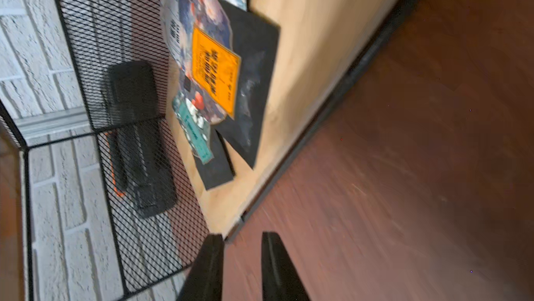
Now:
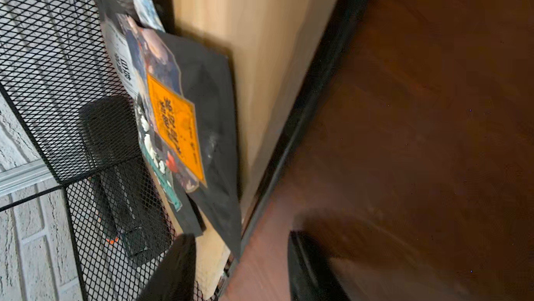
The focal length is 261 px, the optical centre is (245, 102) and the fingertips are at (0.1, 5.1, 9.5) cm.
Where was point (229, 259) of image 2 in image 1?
[249, 205]
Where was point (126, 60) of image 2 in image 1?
[176, 20]
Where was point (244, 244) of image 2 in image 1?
[267, 191]
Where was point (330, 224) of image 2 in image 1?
[353, 167]
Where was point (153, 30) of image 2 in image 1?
[220, 0]
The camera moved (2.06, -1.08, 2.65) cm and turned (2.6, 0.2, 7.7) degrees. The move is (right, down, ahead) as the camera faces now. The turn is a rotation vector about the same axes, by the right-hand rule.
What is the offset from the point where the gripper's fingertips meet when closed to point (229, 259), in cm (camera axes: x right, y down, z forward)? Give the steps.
Match in image 1: (249, 205)
Lens distortion: small
With the camera's turn undone = (249, 205) rotated by (-2.6, -0.2, -7.7) degrees = (263, 217)
Shift in y = 217 - 259 = -42 px
Pixels from centre = 217 - 102 = 115 px
Depth = (focal length × move down - pixels from centre × move ahead) / shift = (261 × (-1.08) - 115 × 2.65) / (-42) = (-281.88 - 304.75) / (-42) = -586.63 / (-42) = 14.0 cm
Right of the camera ≈ -0.9 cm
Down from the camera ≈ 7.9 cm
From the fingertips = (right, down, depth) - fingertips = (-0.9, 7.9, 14.0) - (0.1, 5.1, 9.5) = (-1.0, 2.8, 4.5) cm
Would the fingertips close on that exact spot? no
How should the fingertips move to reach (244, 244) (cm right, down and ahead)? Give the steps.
Match in image 1: (267, 191)
Lens distortion: small
With the camera's turn undone = (267, 191) rotated by (-2.6, -0.2, -7.7) degrees = (279, 201)
Shift in y = 201 - 244 = -43 px
Pixels from centre = 201 - 102 = 99 px
Depth = (focal length × move down - pixels from centre × move ahead) / shift = (261 × (-1.08) - 99 × 2.65) / (-43) = (-281.88 - 262.35) / (-43) = -544.23 / (-43) = 12.7 cm
Right of the camera ≈ 0.0 cm
Down from the camera ≈ 6.4 cm
From the fingertips = (right, down, depth) - fingertips = (0.0, 6.4, 12.7) - (0.1, 5.1, 9.5) = (-0.1, 1.3, 3.2) cm
Would the fingertips close on that exact spot? no
